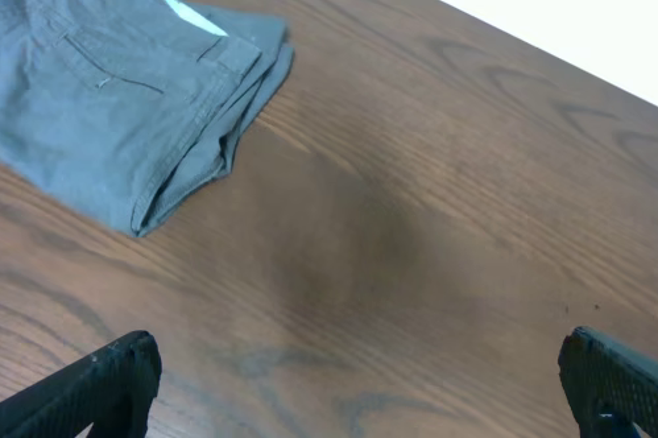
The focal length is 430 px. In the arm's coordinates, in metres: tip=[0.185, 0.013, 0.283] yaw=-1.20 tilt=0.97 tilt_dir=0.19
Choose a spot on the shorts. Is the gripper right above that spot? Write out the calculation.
Shorts: at (108, 96)
Where the gripper would land: (271, 407)
Gap right in the picture ≈ -0.187 m
Gap up in the picture ≈ 0.271 m
Picture right, in the arm's axes = (cos(yaw), sin(yaw)) = (cos(-1.20), sin(-1.20)) = (0.362, -0.932)
Picture up, in the arm's axes = (-sin(yaw), cos(yaw)) = (0.932, 0.362)
Move = gap right × picture right + gap up × picture up = -0.187 × (0.362, -0.932) + 0.271 × (0.932, 0.362) = (0.185, 0.272) m
New position = tip + move = (0.185, 0.013) + (0.185, 0.272) = (0.370, 0.285) m
Distance to move = √(0.185² + 0.272²) = 0.329 m
Lined up (within 0.02 m)? 0.329 ≥ 0.02, so no
